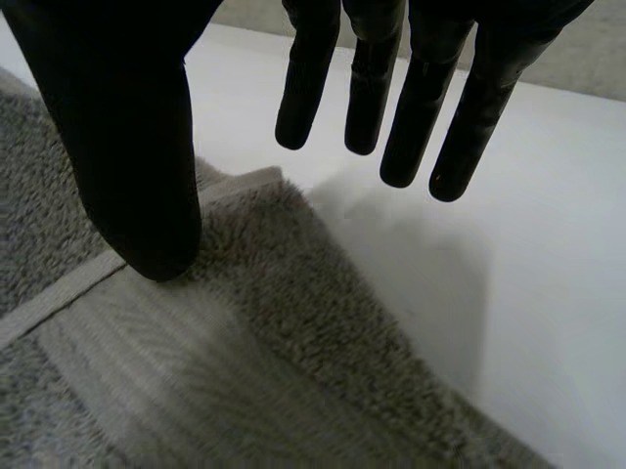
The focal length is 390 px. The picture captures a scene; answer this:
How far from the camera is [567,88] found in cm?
51.4

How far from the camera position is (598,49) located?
48.0 centimetres

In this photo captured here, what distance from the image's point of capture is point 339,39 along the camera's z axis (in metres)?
0.616

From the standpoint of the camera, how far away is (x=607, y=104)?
460mm

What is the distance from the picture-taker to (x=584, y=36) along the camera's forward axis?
0.480m

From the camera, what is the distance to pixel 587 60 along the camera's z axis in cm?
48.9
